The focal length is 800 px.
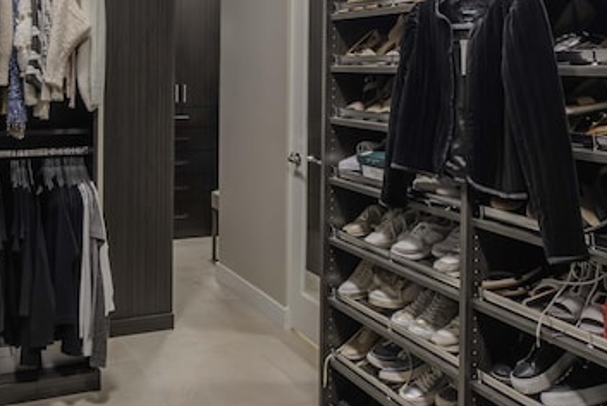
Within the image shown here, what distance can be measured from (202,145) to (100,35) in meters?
3.43

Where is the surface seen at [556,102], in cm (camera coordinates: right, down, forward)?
(58, -23, 188)

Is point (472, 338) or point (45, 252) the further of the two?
point (45, 252)

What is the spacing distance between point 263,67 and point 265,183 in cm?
67

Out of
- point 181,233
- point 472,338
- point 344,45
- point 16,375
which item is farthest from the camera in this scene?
point 181,233

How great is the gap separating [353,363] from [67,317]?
124 centimetres

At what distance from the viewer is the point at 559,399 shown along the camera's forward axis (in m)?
2.00

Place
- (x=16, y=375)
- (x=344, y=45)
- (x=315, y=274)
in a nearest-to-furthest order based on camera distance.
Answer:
(x=344, y=45) < (x=16, y=375) < (x=315, y=274)

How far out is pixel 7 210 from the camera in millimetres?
3278

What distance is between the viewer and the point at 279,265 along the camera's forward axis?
459 cm

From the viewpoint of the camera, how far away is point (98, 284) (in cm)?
337

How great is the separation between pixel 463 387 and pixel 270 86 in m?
2.66

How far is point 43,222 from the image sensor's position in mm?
3287

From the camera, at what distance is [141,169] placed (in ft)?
14.0

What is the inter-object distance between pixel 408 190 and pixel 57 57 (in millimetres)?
1578

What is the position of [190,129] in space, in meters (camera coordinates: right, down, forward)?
(-0.96, -0.61, 6.66)

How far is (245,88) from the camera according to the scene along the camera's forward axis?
492 cm

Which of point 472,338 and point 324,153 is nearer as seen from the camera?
point 472,338

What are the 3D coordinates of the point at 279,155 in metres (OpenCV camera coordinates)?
(-0.14, -0.27, 4.50)

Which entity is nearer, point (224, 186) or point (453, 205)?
point (453, 205)

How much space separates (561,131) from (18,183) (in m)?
2.24

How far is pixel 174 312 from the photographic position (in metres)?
4.74

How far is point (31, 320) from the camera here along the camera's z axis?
3226 mm
